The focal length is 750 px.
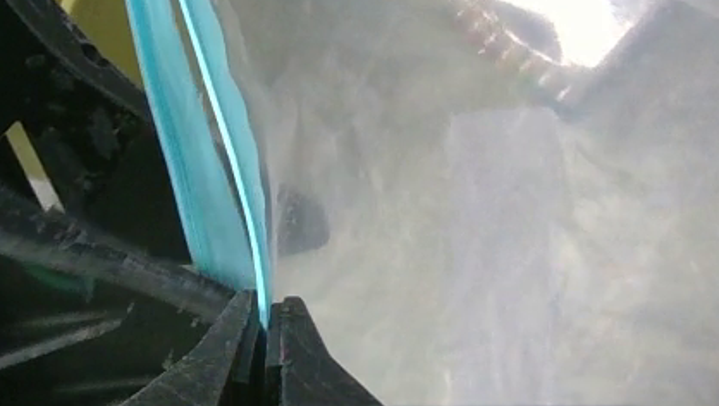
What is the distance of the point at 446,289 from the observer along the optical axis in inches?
14.97

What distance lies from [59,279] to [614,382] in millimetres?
267

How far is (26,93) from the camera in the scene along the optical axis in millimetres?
196

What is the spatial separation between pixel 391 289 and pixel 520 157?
0.307ft

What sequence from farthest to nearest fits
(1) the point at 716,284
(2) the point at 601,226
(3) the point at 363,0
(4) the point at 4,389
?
(3) the point at 363,0 → (2) the point at 601,226 → (1) the point at 716,284 → (4) the point at 4,389

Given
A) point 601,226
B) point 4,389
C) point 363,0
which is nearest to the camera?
point 4,389

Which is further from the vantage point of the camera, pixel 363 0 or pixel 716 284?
pixel 363 0

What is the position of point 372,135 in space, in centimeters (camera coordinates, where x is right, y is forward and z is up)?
(0.6, 39.8, 3.6)

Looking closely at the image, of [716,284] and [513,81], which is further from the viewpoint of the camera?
[513,81]

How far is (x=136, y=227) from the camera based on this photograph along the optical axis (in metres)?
0.212

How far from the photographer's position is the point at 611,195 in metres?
0.352

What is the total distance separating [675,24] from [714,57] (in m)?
0.023

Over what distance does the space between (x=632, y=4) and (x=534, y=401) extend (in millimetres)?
188

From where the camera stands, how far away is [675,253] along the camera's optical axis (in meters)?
0.335

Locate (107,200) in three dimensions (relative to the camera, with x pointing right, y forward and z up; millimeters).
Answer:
(-73, 209, 1)

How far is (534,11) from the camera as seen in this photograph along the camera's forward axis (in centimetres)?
36.6

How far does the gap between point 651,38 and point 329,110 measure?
0.526 feet

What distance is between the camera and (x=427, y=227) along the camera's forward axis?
38.6 cm

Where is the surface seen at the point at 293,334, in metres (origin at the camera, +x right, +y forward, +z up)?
(-0.011, 0.119, -0.021)

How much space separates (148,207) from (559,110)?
224 mm

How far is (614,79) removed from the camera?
13.96 inches

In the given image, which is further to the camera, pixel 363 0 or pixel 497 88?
pixel 363 0

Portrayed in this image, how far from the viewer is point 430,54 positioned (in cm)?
38.8
